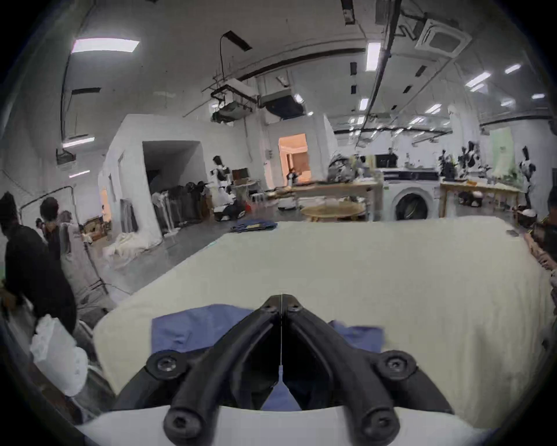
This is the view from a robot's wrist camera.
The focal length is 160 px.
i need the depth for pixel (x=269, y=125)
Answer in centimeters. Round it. 606 cm
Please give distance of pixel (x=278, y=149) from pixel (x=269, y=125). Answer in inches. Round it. 45 in
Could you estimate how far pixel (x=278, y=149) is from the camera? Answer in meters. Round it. 6.30 m
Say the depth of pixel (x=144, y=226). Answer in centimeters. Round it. 285 cm
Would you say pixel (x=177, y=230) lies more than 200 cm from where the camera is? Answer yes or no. Yes
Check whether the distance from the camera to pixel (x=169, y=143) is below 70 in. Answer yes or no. No
